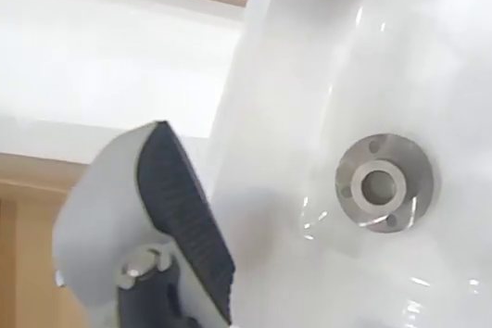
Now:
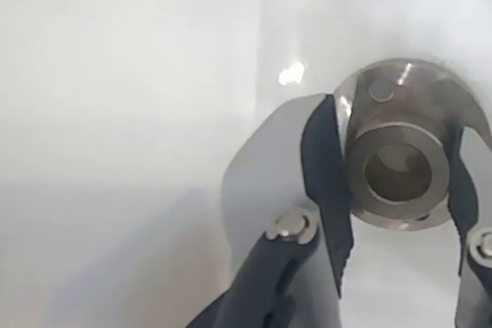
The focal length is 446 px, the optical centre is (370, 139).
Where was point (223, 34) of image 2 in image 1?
[310, 101]
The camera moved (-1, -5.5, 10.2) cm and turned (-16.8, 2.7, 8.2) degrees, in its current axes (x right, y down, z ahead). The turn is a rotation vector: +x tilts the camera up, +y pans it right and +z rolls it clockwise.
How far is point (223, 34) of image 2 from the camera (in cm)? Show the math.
Match in image 1: (310, 101)
Lens distortion: small
Without the rotation = (310, 101) rotated by (16.8, -2.7, -8.2) degrees = (268, -27)
Disparity in y = -27 - 34 = -61 px
Pixels from centre = -27 - 139 = -166 px
Depth = (focal length * move down - pixels from centre * move ahead) / disparity = (446 * (-5.5) - (-166) * 10.2) / (-61) = (-2453 - (-1693.2)) / (-61) = -759.8 / (-61) = 12.5 cm
